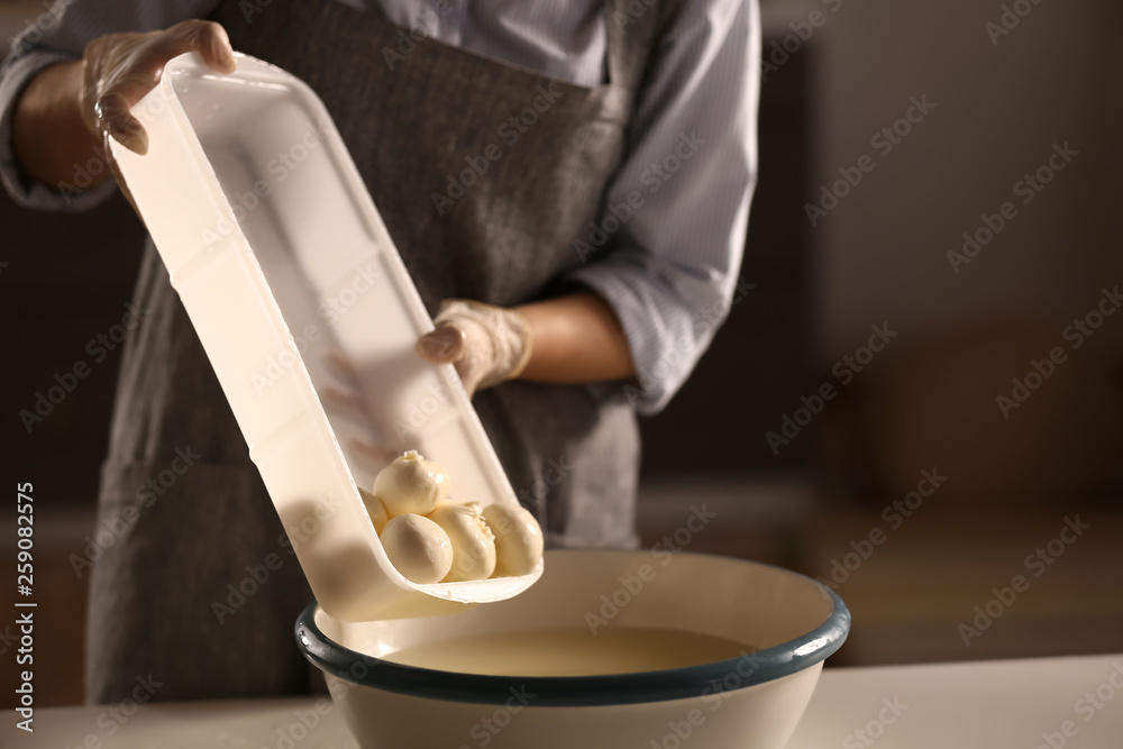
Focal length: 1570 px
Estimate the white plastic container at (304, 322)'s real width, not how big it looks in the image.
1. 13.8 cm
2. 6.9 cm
1
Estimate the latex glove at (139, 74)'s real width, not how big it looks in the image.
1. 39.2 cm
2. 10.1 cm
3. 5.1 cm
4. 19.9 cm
2
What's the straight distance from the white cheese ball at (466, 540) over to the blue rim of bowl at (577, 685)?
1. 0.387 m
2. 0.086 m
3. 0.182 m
3
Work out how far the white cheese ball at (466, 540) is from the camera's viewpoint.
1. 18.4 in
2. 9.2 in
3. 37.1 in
3
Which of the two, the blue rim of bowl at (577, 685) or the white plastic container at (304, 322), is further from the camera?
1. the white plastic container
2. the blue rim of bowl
1
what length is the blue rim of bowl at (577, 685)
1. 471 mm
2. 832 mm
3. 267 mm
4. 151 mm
3
